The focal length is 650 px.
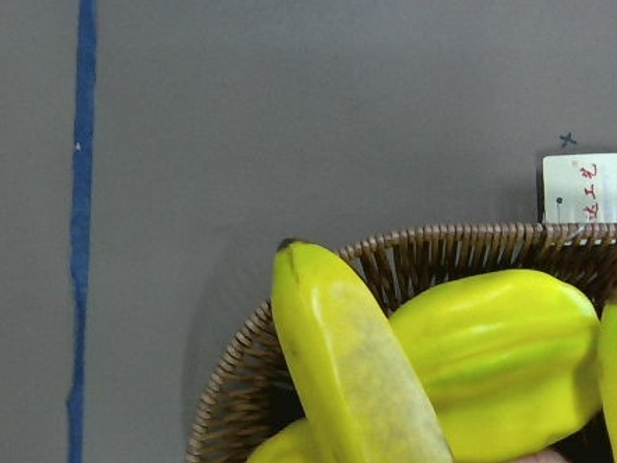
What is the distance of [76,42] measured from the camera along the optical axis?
31.1 cm

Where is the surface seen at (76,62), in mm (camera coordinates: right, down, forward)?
(-116, -85, 311)

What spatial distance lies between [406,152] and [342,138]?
32 millimetres

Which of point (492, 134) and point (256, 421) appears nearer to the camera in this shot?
point (256, 421)

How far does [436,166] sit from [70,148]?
0.181 metres

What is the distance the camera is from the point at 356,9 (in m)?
0.316

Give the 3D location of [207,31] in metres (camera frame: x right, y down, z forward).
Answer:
(-0.050, -0.100, 0.314)

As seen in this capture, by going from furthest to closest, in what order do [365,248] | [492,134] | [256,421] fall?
1. [492,134]
2. [256,421]
3. [365,248]

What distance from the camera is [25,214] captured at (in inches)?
12.33

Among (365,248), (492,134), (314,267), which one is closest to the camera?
(314,267)

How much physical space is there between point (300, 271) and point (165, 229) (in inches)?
3.95

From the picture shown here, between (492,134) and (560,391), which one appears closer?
(560,391)

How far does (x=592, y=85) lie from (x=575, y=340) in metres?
0.136

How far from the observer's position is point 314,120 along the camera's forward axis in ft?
1.042

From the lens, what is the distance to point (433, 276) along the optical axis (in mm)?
298

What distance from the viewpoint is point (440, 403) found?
25.4 cm

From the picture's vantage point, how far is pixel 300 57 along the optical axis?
0.316m

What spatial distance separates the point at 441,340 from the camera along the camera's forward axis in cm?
26.1

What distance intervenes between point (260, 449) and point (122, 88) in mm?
182

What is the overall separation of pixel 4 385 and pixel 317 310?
0.180 m

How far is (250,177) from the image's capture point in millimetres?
317

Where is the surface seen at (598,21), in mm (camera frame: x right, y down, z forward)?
(142, -104, 322)

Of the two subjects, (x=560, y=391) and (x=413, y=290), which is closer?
(x=560, y=391)
